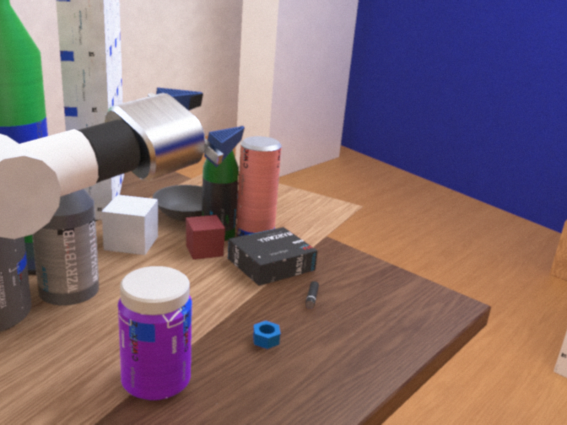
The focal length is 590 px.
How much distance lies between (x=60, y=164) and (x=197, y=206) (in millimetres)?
422

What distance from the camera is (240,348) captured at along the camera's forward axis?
1.899ft

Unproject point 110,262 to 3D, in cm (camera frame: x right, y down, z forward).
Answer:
(-21.0, 6.1, 70.9)

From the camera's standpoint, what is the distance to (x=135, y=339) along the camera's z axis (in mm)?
471

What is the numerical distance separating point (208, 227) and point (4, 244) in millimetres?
255

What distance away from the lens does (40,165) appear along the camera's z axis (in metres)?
0.429

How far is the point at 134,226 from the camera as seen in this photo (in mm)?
718

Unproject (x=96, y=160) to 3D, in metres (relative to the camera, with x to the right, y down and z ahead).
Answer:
(-0.154, -0.043, 0.480)

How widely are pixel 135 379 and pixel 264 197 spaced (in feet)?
1.091

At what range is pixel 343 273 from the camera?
734 mm

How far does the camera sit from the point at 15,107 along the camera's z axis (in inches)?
26.26

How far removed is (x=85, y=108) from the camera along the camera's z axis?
747 mm

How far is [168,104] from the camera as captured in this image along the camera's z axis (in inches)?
21.18

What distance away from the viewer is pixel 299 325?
2.044 ft

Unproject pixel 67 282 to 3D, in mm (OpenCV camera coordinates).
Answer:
(-227, 73, 608)
